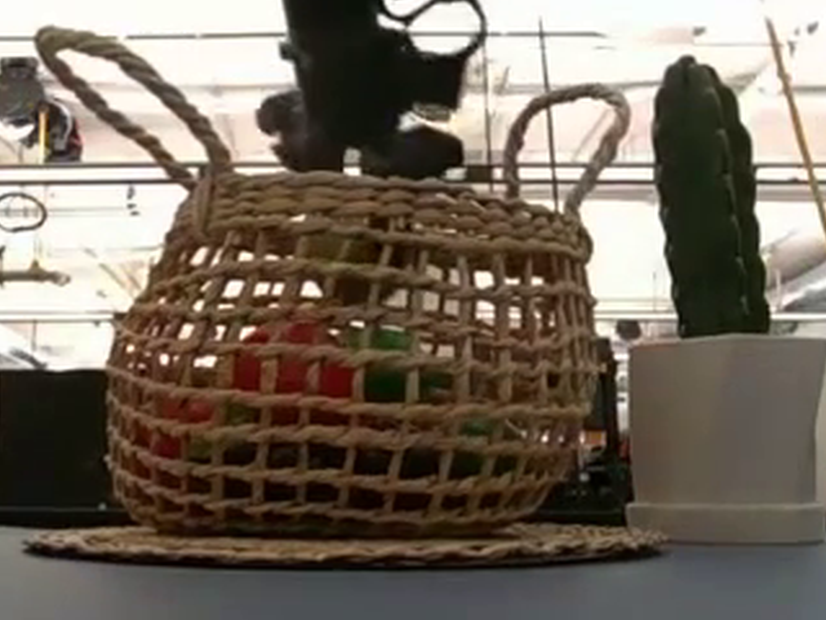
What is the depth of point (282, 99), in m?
0.58
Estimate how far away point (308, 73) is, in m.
0.50
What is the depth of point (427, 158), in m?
0.47
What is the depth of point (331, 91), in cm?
50.0
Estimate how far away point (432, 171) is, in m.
0.47
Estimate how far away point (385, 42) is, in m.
0.50
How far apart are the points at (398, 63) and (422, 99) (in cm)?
3.0
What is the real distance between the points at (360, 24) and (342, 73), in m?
0.03
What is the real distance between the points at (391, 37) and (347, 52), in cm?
3.2
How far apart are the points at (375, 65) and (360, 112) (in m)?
0.03
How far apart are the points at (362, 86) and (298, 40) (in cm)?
4.6
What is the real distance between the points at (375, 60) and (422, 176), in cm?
8.4
